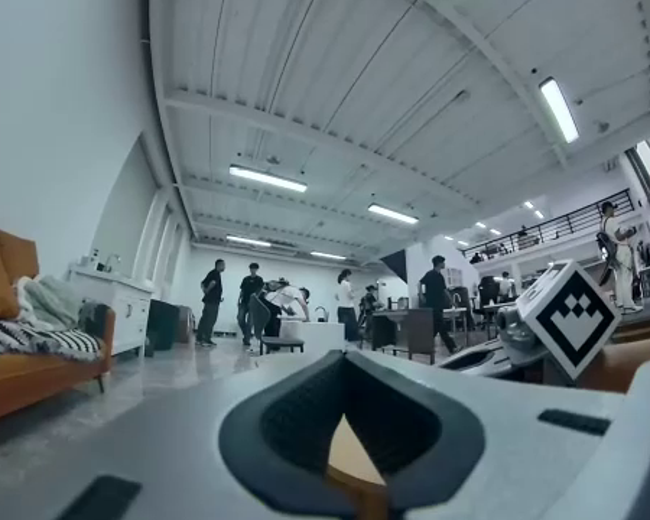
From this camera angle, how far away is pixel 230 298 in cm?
489.1

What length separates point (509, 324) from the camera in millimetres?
171

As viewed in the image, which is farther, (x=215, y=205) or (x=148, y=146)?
(x=215, y=205)

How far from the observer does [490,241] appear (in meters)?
4.132

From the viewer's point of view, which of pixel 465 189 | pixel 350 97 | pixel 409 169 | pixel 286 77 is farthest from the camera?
pixel 465 189

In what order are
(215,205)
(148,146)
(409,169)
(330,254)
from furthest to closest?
1. (330,254)
2. (215,205)
3. (409,169)
4. (148,146)

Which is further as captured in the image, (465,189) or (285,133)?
(465,189)

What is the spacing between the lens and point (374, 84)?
6.100ft

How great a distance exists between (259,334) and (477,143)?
3.608 meters

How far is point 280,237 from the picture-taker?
5041 mm

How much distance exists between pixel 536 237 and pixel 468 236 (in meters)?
1.577

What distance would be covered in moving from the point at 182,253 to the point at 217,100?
3601 mm

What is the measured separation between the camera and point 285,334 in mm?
3385

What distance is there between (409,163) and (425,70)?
5.021ft

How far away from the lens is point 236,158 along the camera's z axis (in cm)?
309.7

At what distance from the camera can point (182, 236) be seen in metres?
4.548

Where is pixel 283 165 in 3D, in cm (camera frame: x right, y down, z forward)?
(-66.9, -149.5, 326.1)

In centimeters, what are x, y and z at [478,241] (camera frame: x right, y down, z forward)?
(359.1, -38.9, 439.1)

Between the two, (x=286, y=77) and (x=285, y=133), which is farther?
(x=285, y=133)

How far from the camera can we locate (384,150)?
2817 millimetres

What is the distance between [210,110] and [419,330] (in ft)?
11.999

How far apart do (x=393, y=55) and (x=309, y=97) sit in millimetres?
1000

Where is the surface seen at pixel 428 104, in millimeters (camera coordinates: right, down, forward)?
(1169, -1789, 1995)
